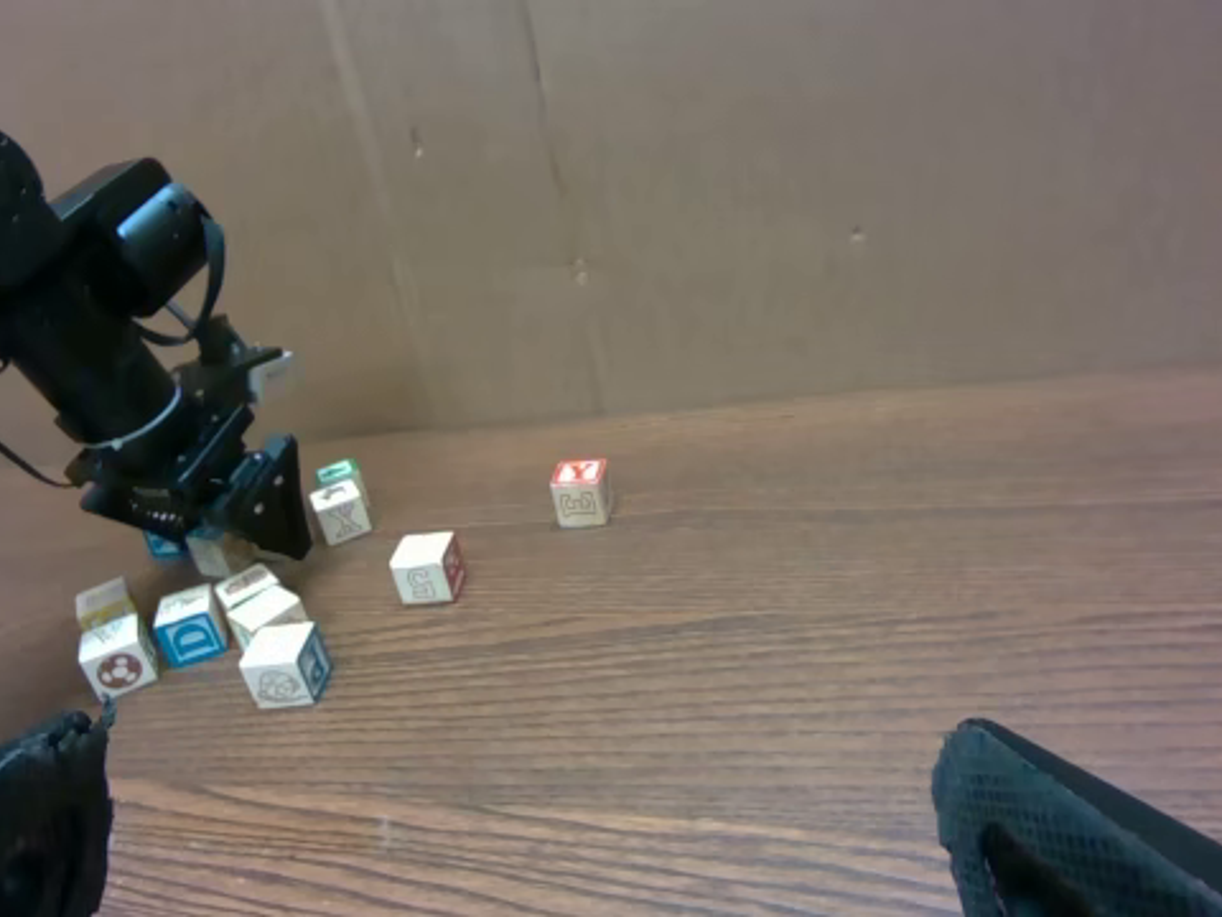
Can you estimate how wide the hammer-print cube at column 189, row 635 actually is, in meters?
Best guess: 0.034 meters.
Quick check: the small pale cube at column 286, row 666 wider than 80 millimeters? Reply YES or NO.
NO
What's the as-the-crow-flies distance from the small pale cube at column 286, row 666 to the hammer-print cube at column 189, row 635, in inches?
That's roughly 3.7 inches.
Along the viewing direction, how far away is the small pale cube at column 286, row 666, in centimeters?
I'd say 39.4 centimeters.
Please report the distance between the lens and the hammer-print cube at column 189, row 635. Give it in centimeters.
I'd estimate 45.2 centimeters.
